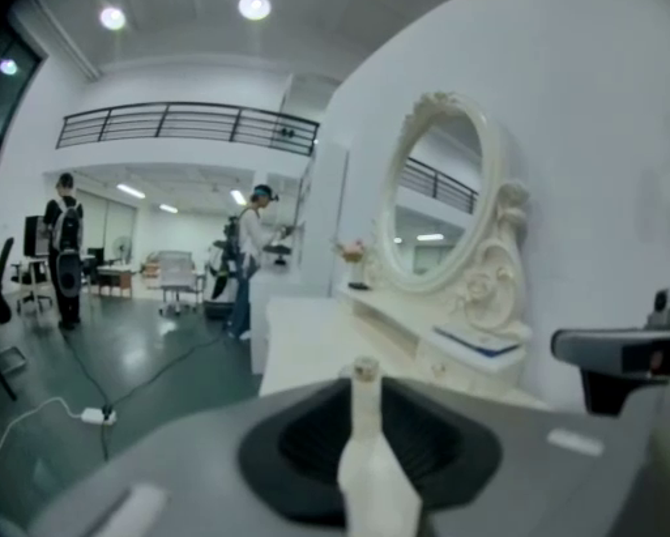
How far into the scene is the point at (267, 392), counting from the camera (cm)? 26.7
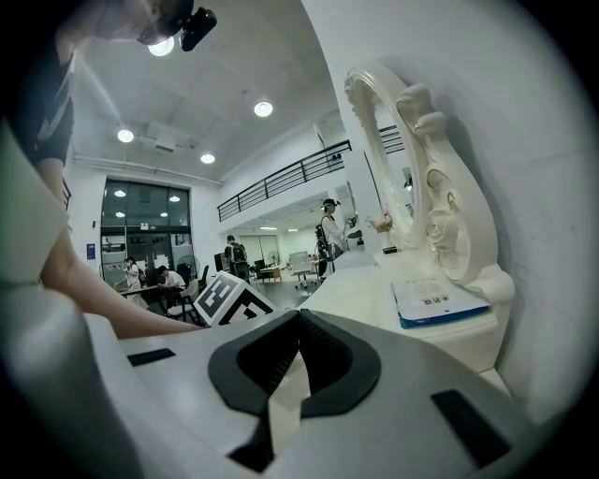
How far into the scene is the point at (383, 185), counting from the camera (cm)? 61.6
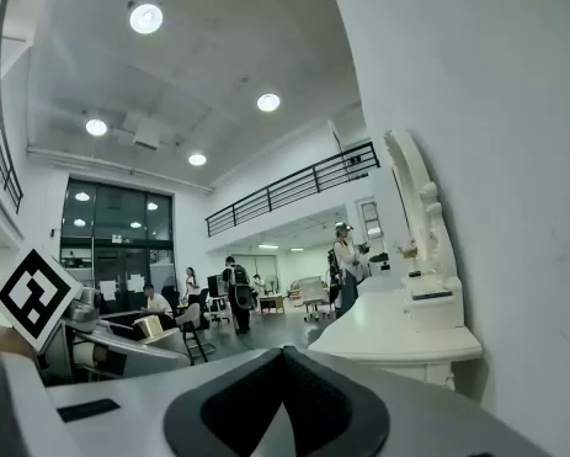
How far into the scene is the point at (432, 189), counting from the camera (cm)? 47.2
